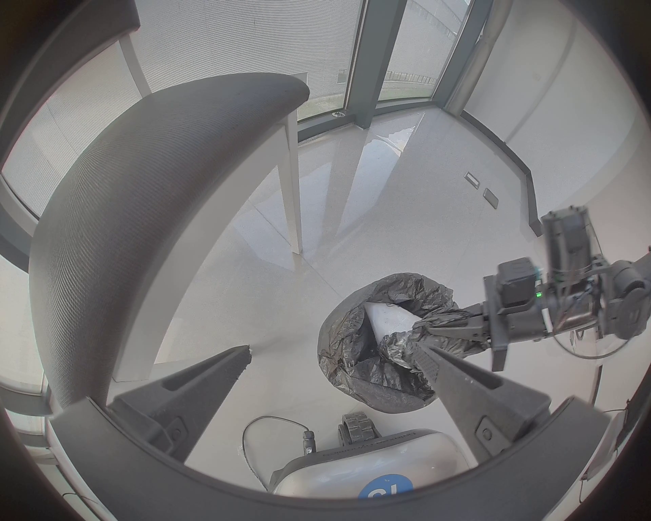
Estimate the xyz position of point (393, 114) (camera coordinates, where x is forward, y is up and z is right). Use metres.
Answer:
(1.010, 1.094, 0.503)

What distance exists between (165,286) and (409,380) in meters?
0.337

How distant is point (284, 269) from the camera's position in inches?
20.25

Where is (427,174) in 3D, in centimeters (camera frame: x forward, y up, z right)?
(76.6, 44.5, 52.4)

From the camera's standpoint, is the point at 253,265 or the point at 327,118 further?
the point at 327,118

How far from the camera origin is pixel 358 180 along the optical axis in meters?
0.682

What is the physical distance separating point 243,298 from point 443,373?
0.501 m

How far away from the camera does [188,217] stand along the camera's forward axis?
94mm

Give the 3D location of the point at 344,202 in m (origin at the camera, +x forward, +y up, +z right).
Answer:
(0.629, 0.218, 0.070)

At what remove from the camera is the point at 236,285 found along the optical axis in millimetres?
480

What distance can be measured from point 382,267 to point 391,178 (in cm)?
43.6

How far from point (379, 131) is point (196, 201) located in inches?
45.03

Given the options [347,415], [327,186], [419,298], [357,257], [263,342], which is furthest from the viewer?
[327,186]

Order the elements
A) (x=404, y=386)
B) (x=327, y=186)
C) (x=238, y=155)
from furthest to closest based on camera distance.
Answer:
(x=327, y=186), (x=404, y=386), (x=238, y=155)

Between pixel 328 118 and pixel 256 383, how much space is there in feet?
3.725

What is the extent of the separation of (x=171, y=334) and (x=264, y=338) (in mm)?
305

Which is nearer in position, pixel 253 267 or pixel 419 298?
pixel 419 298

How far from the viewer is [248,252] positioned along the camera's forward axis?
1.706 ft

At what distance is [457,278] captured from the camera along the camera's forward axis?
1.868ft

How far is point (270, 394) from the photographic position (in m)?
0.383

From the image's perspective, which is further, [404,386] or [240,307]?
[240,307]

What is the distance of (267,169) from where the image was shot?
187mm

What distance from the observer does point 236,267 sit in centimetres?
49.8
